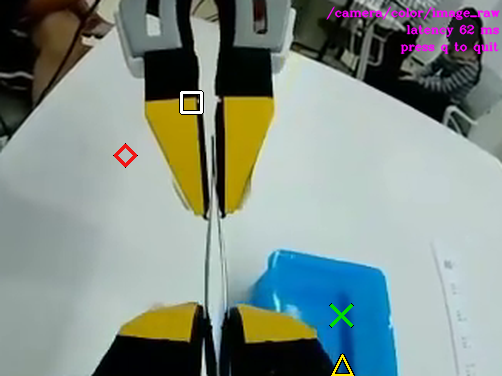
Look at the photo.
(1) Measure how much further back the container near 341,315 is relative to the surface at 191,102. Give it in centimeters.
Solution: 18.3
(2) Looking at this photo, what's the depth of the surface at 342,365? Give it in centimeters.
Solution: 26.7
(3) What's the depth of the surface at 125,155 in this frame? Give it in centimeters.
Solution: 33.1
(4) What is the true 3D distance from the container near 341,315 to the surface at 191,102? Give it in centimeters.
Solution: 27.0
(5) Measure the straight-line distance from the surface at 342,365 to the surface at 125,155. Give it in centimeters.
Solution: 30.9
